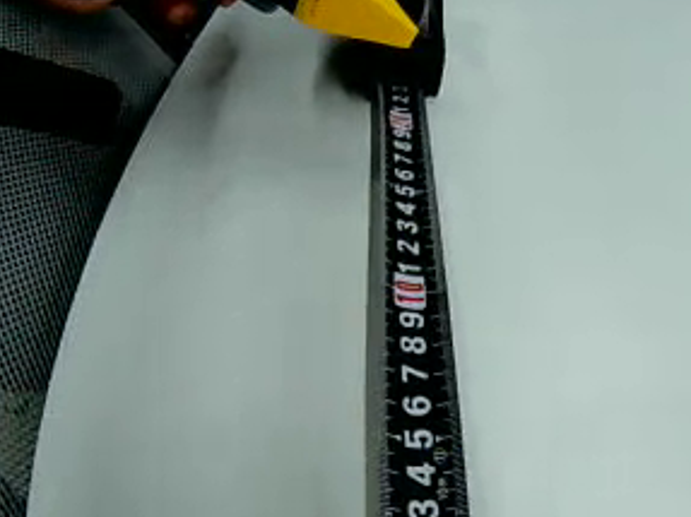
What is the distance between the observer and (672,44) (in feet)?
0.853

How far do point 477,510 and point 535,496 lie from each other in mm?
17

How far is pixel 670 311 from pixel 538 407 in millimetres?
63

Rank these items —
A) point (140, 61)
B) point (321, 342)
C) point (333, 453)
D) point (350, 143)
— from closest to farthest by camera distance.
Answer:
point (333, 453), point (321, 342), point (350, 143), point (140, 61)

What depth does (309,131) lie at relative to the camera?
0.239 m

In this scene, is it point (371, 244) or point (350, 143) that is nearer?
point (371, 244)

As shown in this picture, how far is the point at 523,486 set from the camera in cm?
12.6

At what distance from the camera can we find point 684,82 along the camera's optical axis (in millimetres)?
231

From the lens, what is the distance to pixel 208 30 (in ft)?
1.155

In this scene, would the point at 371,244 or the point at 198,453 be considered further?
the point at 371,244

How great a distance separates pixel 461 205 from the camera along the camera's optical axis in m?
0.194

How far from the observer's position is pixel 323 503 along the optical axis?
13.3cm

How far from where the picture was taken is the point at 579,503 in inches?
4.68

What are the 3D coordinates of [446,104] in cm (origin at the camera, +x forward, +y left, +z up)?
(23.6, -4.6, 7.6)

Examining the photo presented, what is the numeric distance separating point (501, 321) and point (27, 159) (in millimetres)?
251

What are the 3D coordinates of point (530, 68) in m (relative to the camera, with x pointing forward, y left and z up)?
(0.249, -0.094, 0.106)

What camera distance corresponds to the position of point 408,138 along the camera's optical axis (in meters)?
0.212

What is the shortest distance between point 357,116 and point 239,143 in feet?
0.190

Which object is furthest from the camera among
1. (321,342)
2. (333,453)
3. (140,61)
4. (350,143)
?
(140,61)

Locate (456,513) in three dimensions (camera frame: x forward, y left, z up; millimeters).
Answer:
(114, -27, -64)

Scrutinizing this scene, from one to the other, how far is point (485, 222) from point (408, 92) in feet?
0.289

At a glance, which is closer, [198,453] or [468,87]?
[198,453]

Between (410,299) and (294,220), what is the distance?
0.221ft
